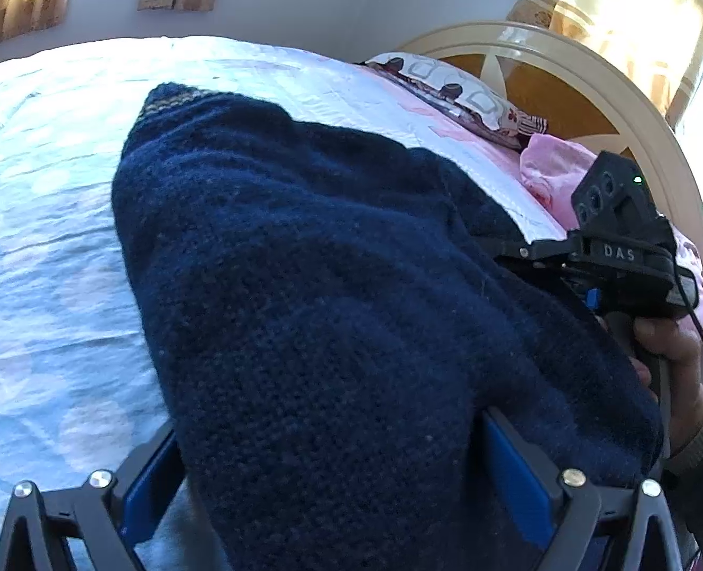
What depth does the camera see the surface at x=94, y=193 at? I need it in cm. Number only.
15.1
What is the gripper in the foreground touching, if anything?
It is touching a dark navy knitted garment.
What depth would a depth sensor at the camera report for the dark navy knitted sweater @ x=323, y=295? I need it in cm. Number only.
8.0
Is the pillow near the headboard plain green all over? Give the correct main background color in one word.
White
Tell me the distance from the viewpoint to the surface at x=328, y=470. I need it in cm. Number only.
5.7
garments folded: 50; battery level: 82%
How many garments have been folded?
50 garments have been folded.
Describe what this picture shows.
A dark navy knitted garment is held over a bed with a light blue sheet by grippers, one of them in a person's hand, with pillows and a curved headboard behind.
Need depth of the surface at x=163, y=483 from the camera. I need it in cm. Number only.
6.7
